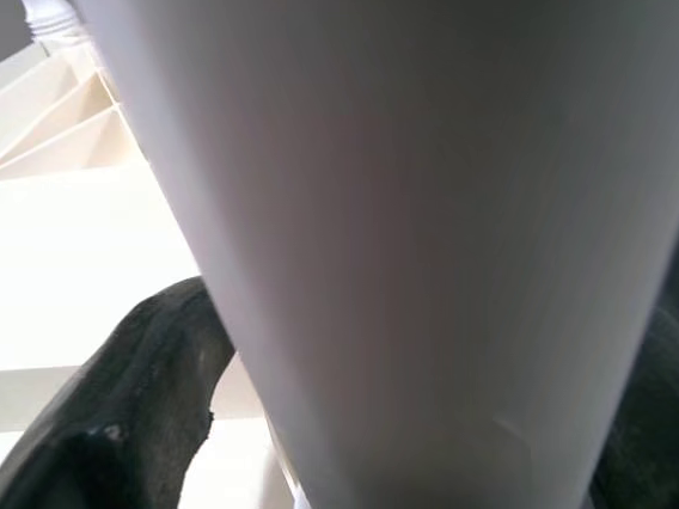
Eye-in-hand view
> Now determine: the point at column 389, row 71 or the point at column 169, row 355, which is farther from the camera?
the point at column 169, row 355
> how far away is the point at column 577, row 176 from the camera in this shot
In millimetres, please.
47 millimeters
> camera to the point at column 354, row 141 distance pls
In millimetres, please.
43 millimeters
